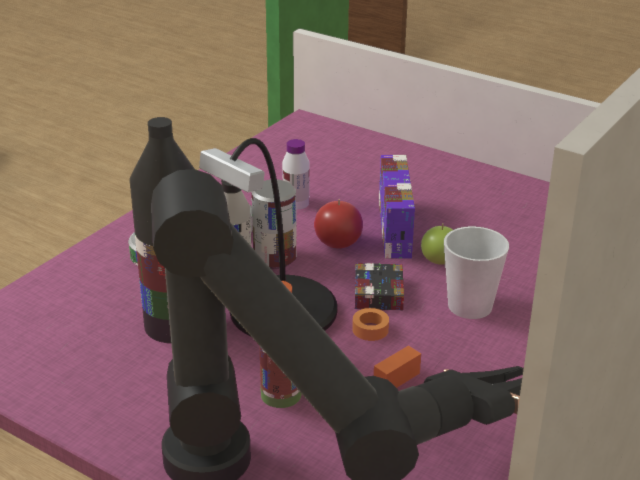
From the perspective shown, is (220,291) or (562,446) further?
(220,291)

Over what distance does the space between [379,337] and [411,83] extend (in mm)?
629

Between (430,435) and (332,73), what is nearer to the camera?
(430,435)

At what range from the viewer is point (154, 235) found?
1022 mm

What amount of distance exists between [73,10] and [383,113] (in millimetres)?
3180

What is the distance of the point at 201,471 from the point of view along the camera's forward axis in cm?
117.7

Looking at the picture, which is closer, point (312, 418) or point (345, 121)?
point (312, 418)

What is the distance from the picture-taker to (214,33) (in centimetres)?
454.3

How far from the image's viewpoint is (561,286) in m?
0.73

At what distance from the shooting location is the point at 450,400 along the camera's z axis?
112.7cm

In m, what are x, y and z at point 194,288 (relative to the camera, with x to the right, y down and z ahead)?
(-0.128, 0.050, 1.072)

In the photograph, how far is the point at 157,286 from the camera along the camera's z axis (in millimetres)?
1381

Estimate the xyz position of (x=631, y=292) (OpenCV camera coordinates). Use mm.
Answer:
(276, 47, 930)

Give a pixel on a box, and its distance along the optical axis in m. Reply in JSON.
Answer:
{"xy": [379, 286], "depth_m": 1.503}

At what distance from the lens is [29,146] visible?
3610mm

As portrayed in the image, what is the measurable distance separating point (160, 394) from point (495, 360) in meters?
0.44

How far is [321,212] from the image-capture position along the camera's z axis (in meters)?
1.61

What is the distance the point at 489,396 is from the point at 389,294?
0.37 metres
